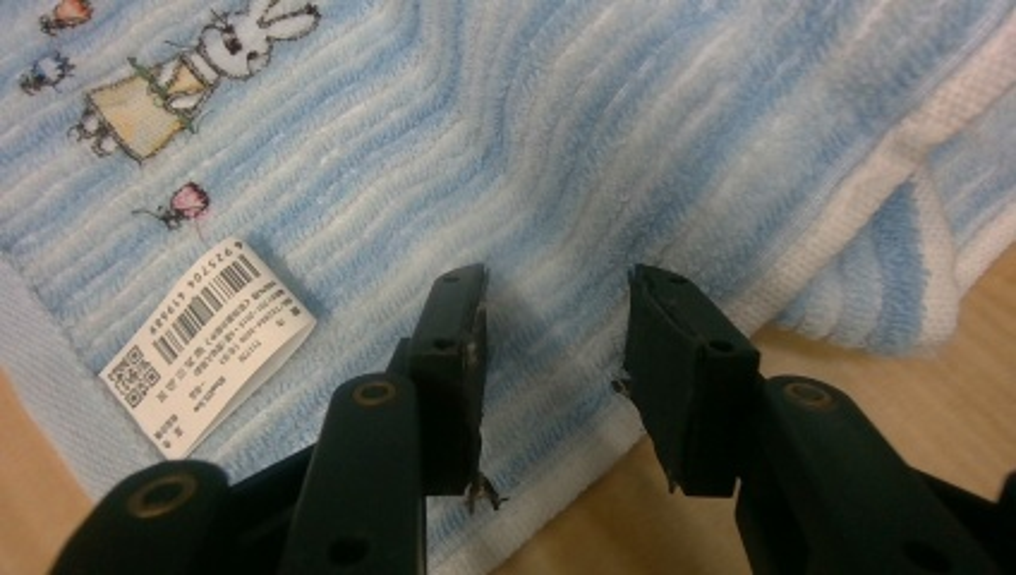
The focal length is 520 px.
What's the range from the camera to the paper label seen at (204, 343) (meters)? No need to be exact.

0.11 meters

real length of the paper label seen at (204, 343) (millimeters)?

41 millimeters

